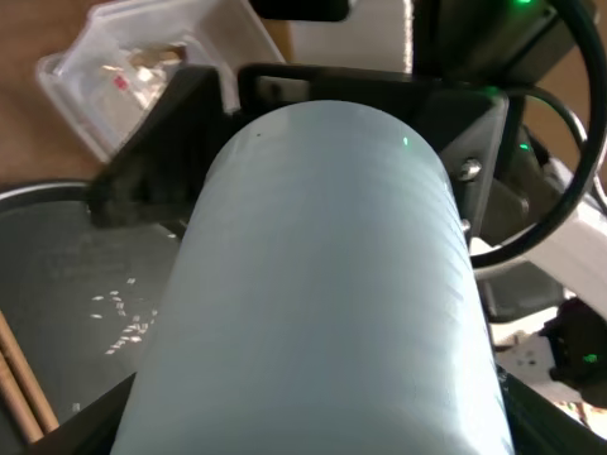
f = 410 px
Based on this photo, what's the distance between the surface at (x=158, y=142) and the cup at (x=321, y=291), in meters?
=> Estimated: 0.115 meters.
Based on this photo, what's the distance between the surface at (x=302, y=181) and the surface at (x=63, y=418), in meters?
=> Estimated: 0.365 meters.
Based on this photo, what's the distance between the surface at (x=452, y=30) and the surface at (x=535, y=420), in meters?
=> Estimated: 0.177 meters.
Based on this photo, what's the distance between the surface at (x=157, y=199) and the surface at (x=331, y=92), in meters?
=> Estimated: 0.077 meters.
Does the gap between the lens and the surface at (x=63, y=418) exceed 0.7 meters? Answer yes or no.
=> no
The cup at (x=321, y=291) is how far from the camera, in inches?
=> Roughly 2.3 inches.
